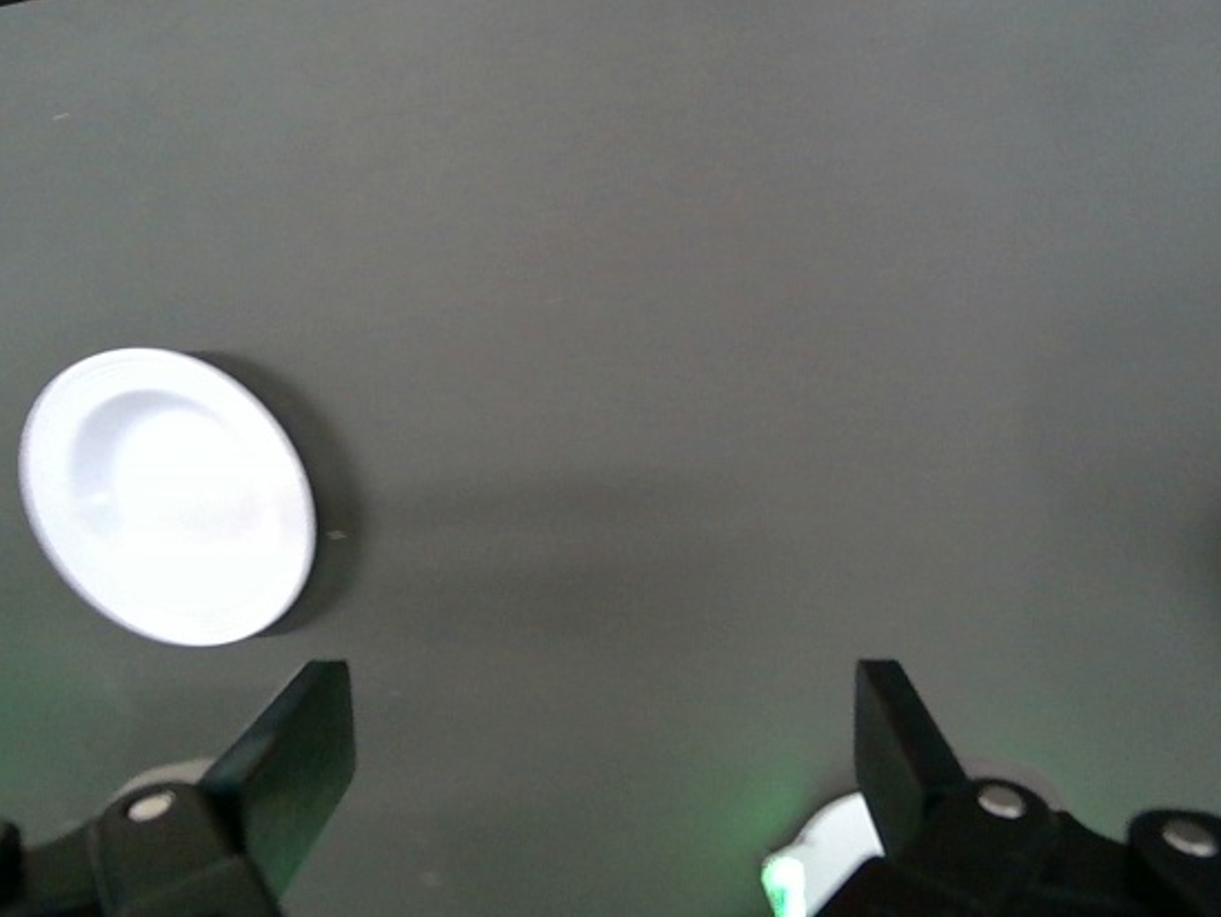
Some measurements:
Determine the physical width of the plate @ [165, 494].
Options: 22 cm | 2 cm | 10 cm | 5 cm

22 cm

